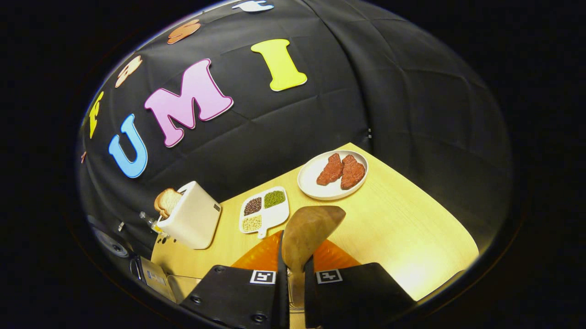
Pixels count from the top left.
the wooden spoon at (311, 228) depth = 8 centimetres
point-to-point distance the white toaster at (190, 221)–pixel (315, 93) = 71 centimetres
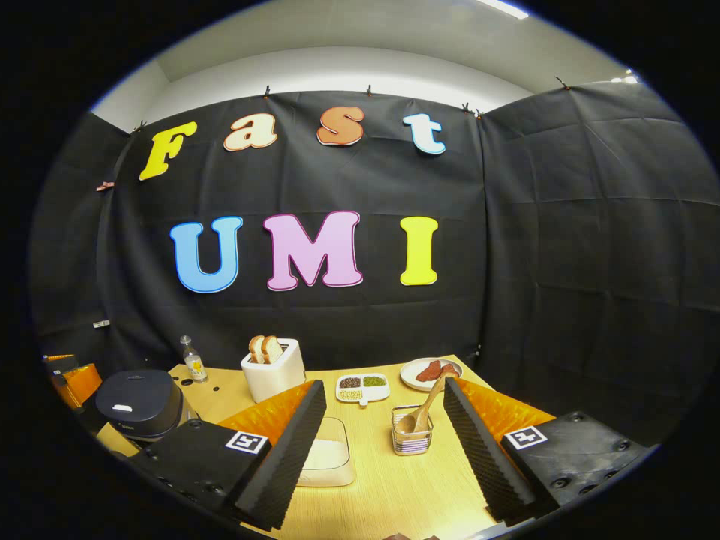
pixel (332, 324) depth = 91 centimetres
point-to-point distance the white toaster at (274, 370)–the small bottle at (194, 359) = 36 centimetres
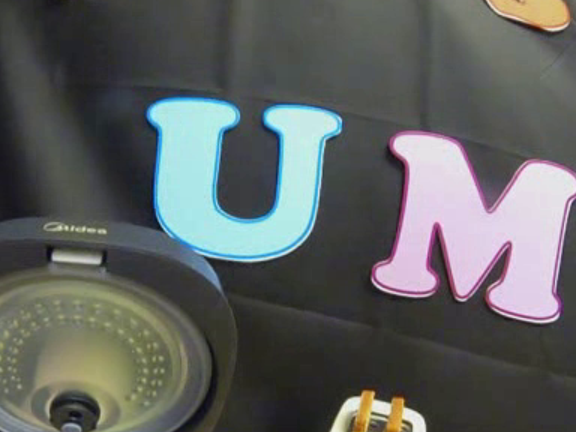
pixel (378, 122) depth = 81 centimetres
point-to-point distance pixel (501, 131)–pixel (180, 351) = 72 centimetres
